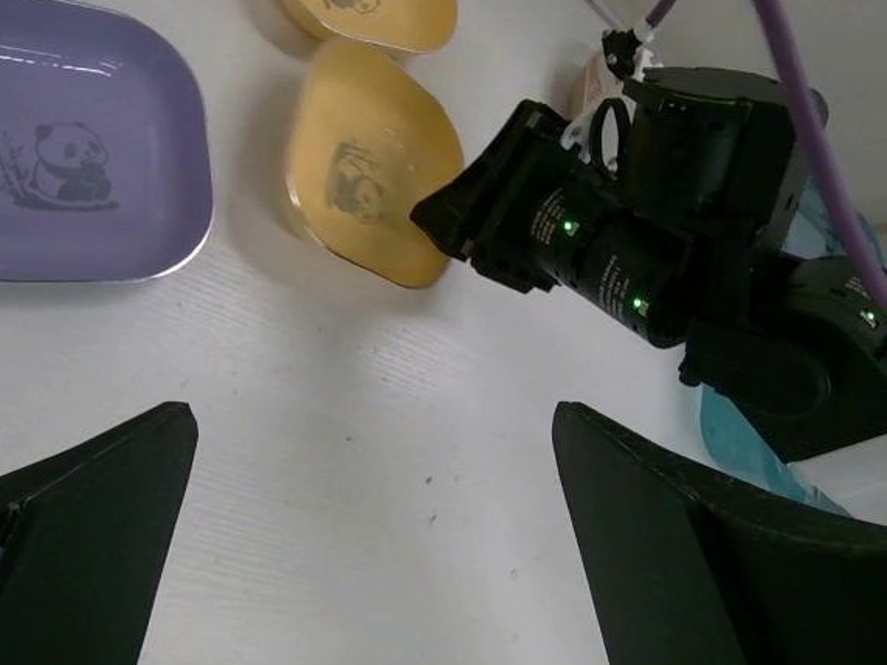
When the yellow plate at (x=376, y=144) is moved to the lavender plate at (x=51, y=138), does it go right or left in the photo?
Left.

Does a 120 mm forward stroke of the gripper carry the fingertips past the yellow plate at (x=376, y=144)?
No.

